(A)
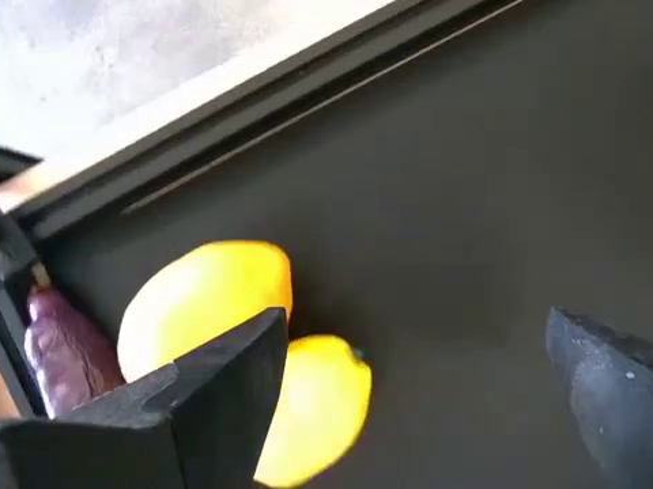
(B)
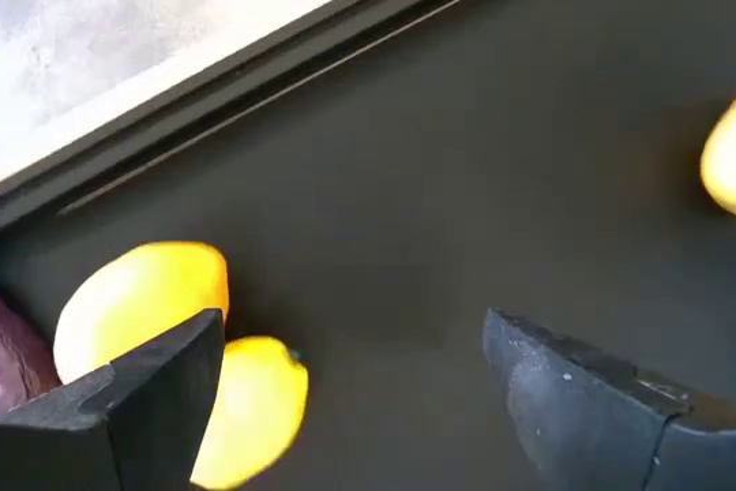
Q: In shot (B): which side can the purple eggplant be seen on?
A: left
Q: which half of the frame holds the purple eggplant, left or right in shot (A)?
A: left
